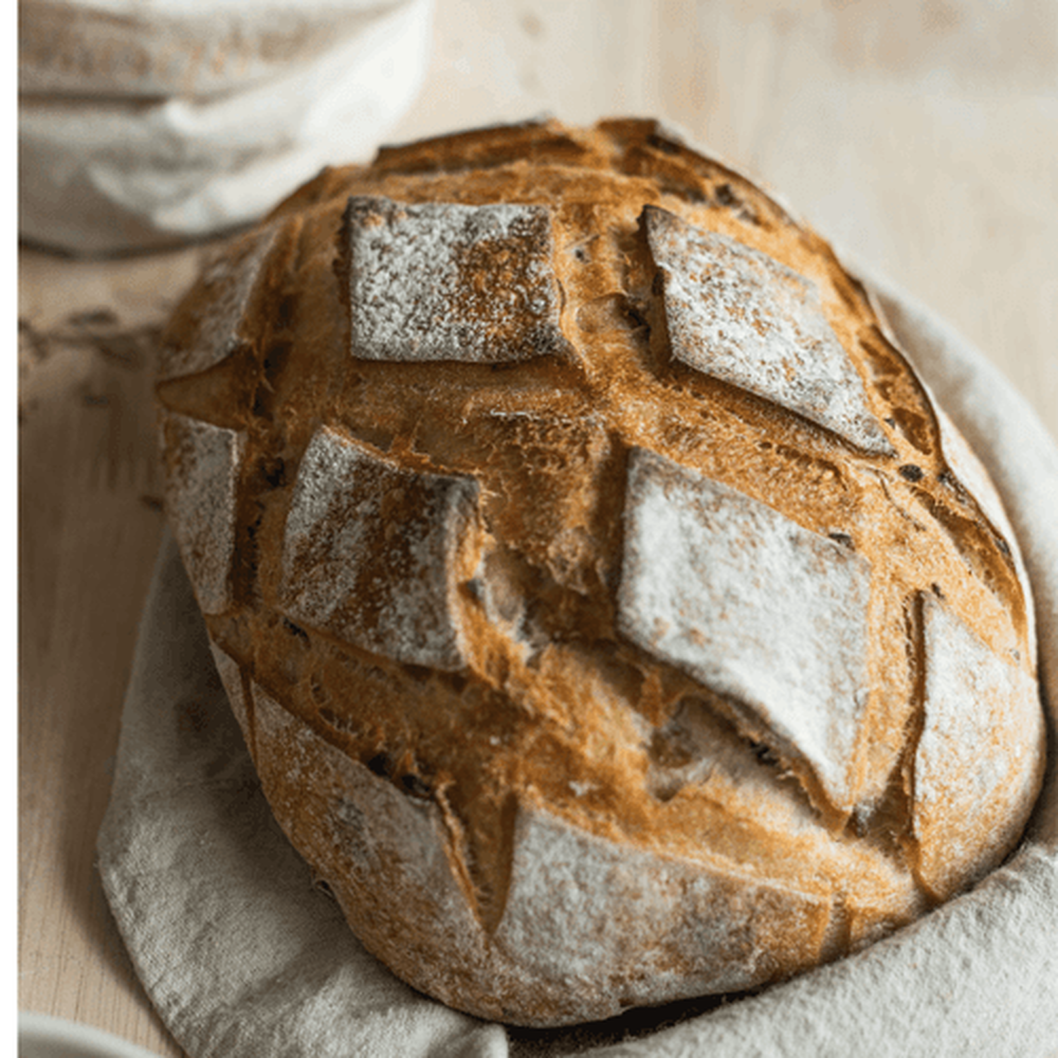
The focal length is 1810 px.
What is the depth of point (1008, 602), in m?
0.45
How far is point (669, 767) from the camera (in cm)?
41.0
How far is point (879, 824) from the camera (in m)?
0.42
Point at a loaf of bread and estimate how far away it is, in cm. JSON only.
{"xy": [591, 572], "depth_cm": 41.0}
